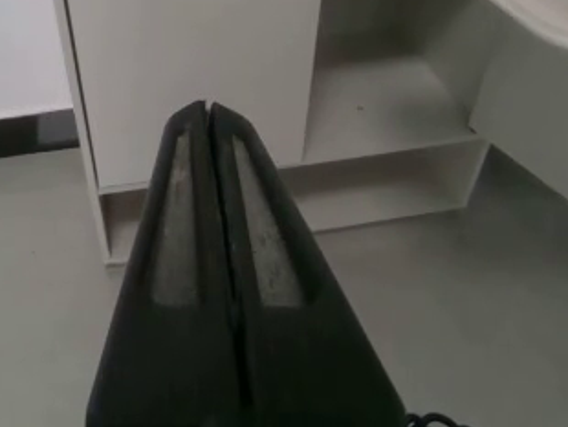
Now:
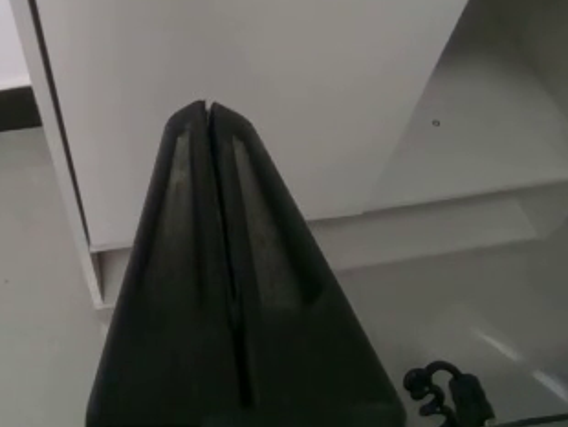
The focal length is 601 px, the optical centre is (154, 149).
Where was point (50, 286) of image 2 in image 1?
[72, 253]
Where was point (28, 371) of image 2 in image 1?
[54, 311]
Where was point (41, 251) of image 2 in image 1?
[64, 230]
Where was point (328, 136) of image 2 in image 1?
[263, 86]
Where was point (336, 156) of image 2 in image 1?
[272, 106]
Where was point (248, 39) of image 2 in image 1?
[196, 5]
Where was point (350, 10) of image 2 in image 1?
out of view
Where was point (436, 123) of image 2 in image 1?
[360, 107]
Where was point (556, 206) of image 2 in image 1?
[465, 171]
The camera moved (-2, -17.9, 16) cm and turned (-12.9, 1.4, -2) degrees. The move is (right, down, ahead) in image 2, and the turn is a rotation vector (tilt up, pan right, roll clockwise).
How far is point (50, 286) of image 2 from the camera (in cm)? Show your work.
In image 1: (72, 253)
Lens distortion: small
With the camera's turn undone = (72, 253) rotated by (12.9, -1.4, 2) degrees = (57, 114)
Shift in y = 114 - 286 = -172 px
Pixels from centre = 114 - 149 = -35 px
Depth = (focal length * move down - pixels from centre * move ahead) / shift = (601 * (-17.9) - (-35) * 16) / (-172) = (-10757.9 - (-560)) / (-172) = -10197.9 / (-172) = 59.3 cm
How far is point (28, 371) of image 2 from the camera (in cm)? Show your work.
In image 1: (54, 311)
Lens distortion: small
With the camera's turn undone = (54, 311) rotated by (12.9, -1.4, 2) degrees = (39, 169)
Shift in y = 169 - 371 = -202 px
Pixels from centre = 169 - 149 = 20 px
Depth = (focal length * move down - pixels from centre * move ahead) / shift = (601 * (-17.9) - 20 * 16) / (-202) = (-10757.9 - 320) / (-202) = -11077.9 / (-202) = 54.8 cm
